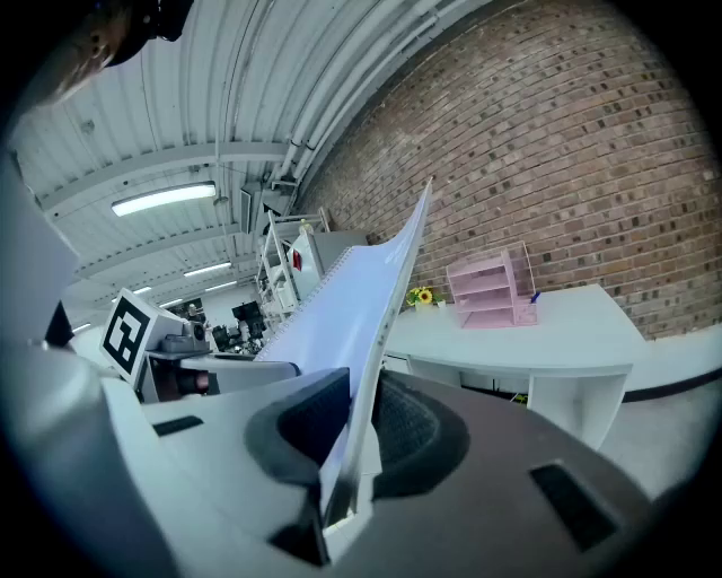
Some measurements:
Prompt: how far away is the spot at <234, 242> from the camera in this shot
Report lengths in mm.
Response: 3473 millimeters

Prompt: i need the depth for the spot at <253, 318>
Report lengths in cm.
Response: 496.7 centimeters

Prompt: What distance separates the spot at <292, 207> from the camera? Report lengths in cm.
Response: 243.3 centimeters

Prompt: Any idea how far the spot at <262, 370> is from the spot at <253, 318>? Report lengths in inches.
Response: 236.2 inches

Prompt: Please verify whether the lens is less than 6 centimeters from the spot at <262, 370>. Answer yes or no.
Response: no

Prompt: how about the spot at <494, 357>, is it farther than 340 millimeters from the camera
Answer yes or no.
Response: yes

